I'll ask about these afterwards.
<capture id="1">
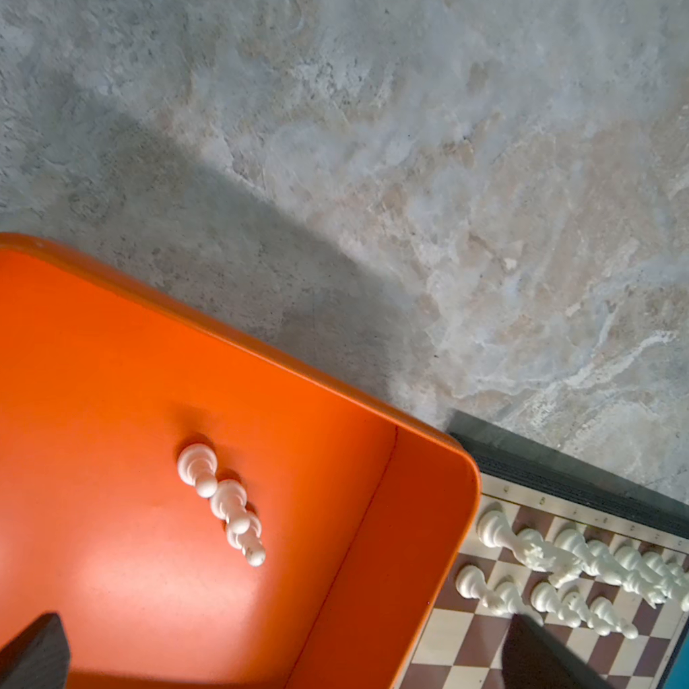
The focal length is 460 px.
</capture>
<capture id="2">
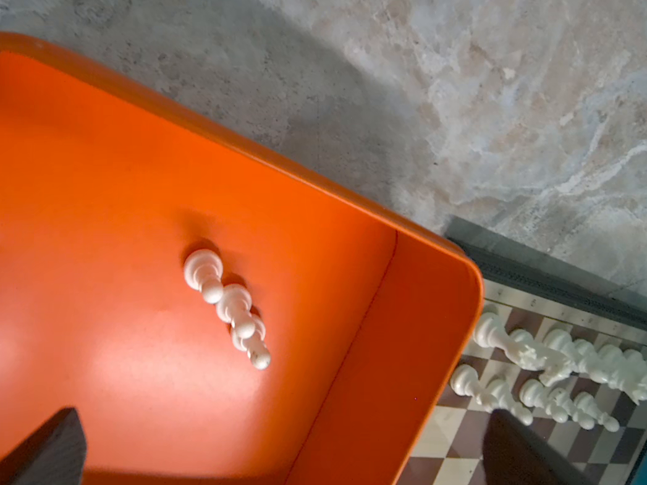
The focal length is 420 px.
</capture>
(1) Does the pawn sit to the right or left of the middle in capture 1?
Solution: left
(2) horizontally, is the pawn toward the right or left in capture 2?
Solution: left
